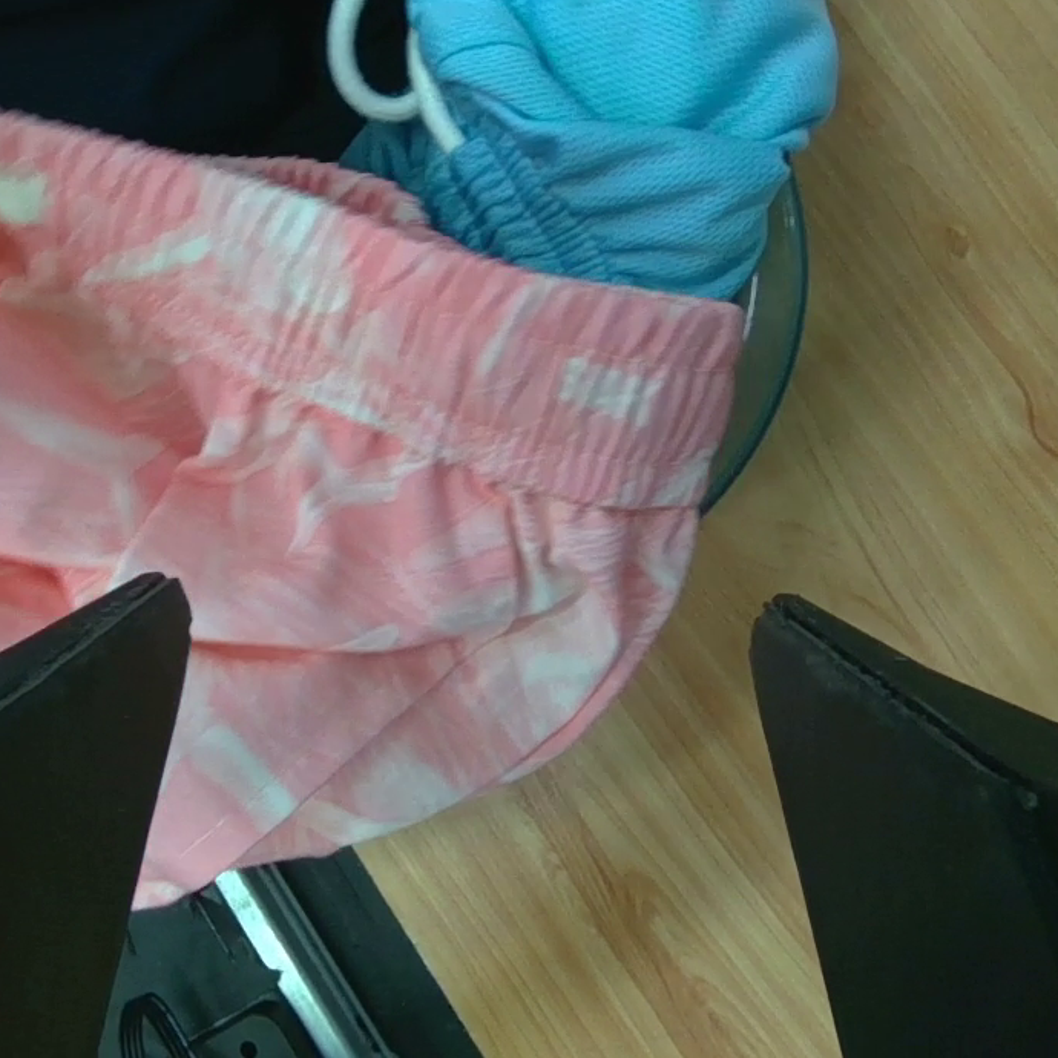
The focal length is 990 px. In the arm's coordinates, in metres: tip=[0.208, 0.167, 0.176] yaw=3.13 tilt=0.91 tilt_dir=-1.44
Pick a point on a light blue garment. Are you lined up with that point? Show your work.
Light blue garment: pixel (634, 92)
Where the gripper would land if lowered straight down: (514, 592)
Gap right in the image: about 0.024 m
Gap up in the image: about 0.102 m
Image right, in the arm's axes = (cos(yaw), sin(yaw)) = (cos(3.13), sin(3.13)) = (-1.000, 0.012)
Image up, in the arm's axes = (-sin(yaw), cos(yaw)) = (-0.012, -1.000)
Move = gap right * image right + gap up * image up = 0.024 * (-1.000, 0.012) + 0.102 * (-0.012, -1.000) = (-0.025, -0.102) m
New position = tip + move = (0.208, 0.167) + (-0.025, -0.102) = (0.183, 0.065) m
Length of the move = sqrt((-0.025)^2 + (-0.102)^2) = 0.105 m
Lined up (within 0.02 m)? 0.105 >= 0.02, so no
